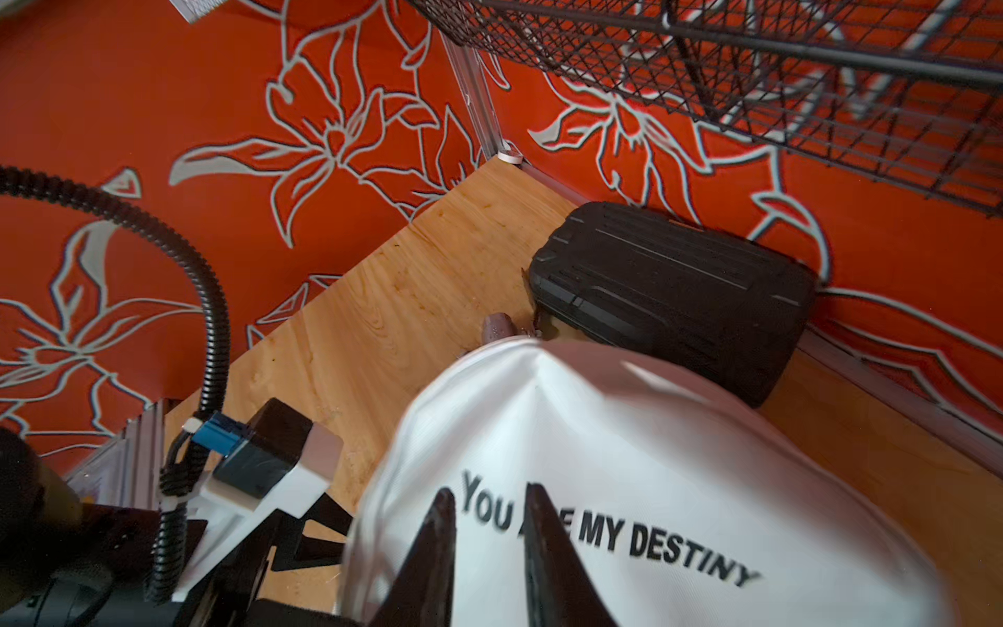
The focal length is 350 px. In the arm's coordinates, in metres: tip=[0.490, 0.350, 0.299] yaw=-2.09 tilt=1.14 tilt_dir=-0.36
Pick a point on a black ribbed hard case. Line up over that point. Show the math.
Black ribbed hard case: at (672, 293)
Where the gripper would land: (589, 560)
Error right in the image ≈ 0.117 m
Error up in the image ≈ 0.189 m
Image right, in the arm's axes = (cos(yaw), sin(yaw)) = (cos(-2.09), sin(-2.09)) = (-0.496, -0.868)
Image up, in the arm's axes = (-sin(yaw), cos(yaw)) = (0.868, -0.496)
Move = error right · image right + error up · image up = 0.117 · (-0.496, -0.868) + 0.189 · (0.868, -0.496) = (0.106, -0.195) m
New position = tip + move = (0.490, 0.350) + (0.106, -0.195) = (0.596, 0.155) m
Length of the move = √(0.106² + (-0.195)²) = 0.222 m
Lined up before moving (within 0.02 m)? 0.222 ≥ 0.02, so no
